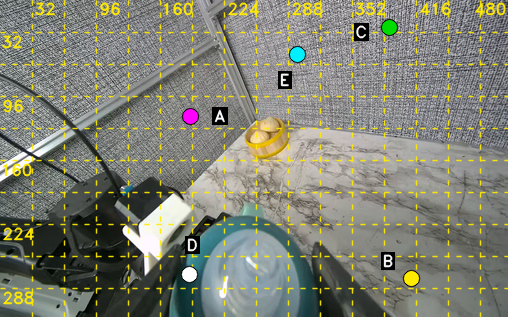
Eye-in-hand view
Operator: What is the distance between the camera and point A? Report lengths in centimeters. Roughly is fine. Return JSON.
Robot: {"answer_cm": 78}
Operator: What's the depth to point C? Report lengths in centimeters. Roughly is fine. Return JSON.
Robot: {"answer_cm": 40}
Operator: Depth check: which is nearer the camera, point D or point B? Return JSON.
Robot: {"answer": "point D"}
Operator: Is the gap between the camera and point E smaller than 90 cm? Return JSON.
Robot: {"answer": true}
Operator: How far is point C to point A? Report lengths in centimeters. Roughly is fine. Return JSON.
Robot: {"answer_cm": 69}
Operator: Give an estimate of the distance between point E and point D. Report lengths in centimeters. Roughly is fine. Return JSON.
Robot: {"answer_cm": 67}
